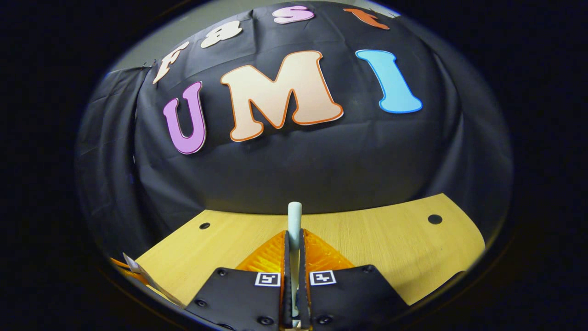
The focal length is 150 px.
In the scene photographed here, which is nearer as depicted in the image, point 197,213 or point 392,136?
point 392,136

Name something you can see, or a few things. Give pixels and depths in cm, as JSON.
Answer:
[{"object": "toothbrush", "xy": [294, 220], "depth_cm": 13.8}]

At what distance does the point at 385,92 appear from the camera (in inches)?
13.55

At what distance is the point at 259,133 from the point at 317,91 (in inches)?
9.59

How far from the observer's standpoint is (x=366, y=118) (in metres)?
0.387

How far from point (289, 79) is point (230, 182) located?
0.488 meters

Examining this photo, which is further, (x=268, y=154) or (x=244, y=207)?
(x=244, y=207)

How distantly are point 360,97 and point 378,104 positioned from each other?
6.3 centimetres

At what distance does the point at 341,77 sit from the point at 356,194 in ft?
1.452

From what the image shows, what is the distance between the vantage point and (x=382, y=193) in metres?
0.442

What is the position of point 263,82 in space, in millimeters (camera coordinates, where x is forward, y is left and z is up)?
(412, 103, 331)

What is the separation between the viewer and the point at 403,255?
0.204m

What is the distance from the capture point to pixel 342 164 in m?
0.445

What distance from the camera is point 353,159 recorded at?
43.1 cm

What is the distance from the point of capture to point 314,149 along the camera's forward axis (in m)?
0.449

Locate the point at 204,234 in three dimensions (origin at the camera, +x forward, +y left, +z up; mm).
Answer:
(439, 348, -286)

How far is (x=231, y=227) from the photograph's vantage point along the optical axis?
48.4 cm

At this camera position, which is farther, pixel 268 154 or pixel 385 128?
pixel 268 154
